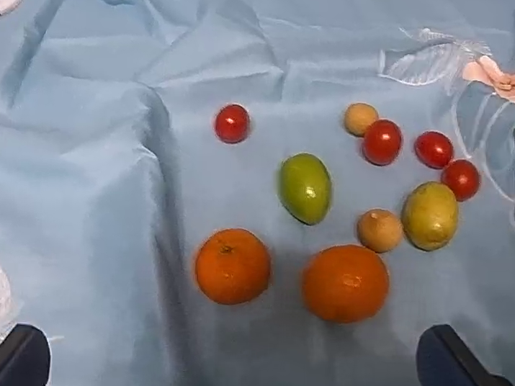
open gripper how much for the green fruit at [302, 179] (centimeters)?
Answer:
3.3 centimeters.
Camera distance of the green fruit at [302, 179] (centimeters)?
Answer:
26.9 centimeters.
